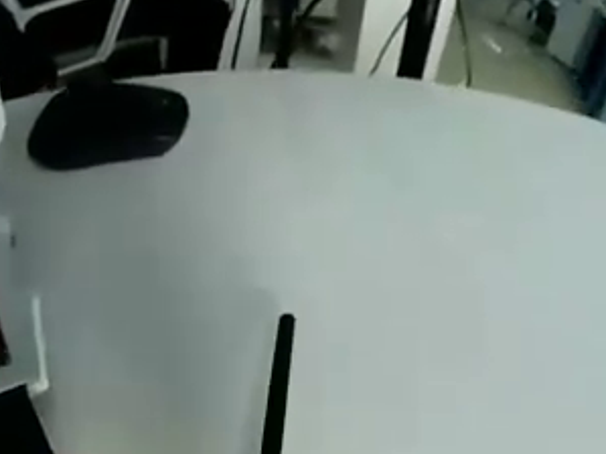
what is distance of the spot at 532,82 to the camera 258.4 cm
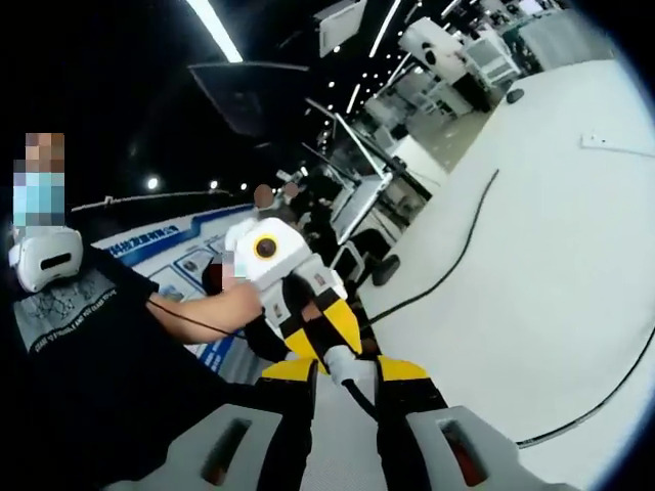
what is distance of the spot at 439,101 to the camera 305.8 cm
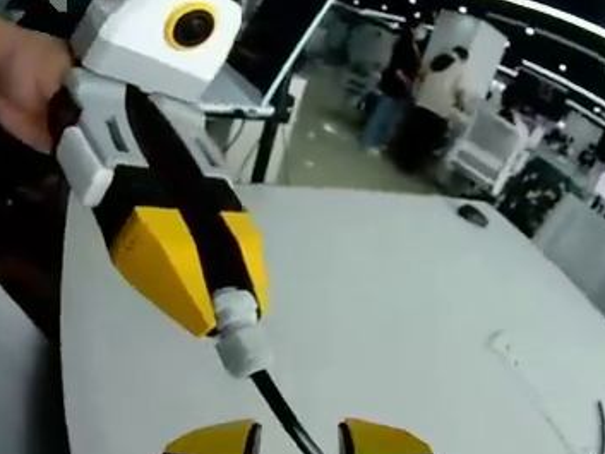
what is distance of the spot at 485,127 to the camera 250.9 cm
